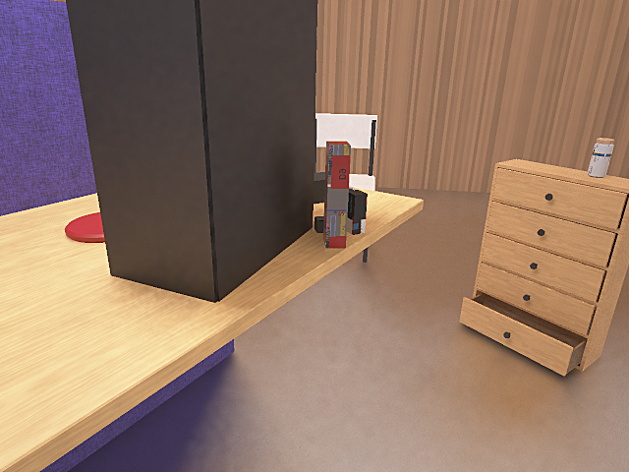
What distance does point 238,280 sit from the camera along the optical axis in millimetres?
717

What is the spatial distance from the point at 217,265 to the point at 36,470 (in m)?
0.32

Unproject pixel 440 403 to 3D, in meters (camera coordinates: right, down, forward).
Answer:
(0.460, 0.614, 1.641)

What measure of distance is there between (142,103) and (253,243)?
0.901 feet

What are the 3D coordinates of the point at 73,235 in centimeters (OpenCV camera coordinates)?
(-48.6, -0.1, 87.5)

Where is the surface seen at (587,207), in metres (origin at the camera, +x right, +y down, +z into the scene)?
(1.013, -0.105, 1.685)

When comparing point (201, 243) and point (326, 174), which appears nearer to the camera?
point (201, 243)

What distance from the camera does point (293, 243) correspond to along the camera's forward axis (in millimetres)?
898

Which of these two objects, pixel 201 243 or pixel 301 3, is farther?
pixel 301 3

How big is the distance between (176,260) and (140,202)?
103 millimetres

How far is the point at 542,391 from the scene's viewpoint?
5.637ft

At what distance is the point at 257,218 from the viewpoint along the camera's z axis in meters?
0.74

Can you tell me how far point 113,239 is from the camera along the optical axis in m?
0.71

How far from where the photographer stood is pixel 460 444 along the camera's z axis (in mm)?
1466

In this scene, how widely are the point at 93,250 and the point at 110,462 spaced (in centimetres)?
86.9

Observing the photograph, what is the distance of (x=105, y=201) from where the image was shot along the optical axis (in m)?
0.69

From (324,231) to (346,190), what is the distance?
102 mm

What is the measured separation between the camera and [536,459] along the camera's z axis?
1.42 m

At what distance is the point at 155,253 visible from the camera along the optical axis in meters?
0.69

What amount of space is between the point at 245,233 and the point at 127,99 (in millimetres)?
260
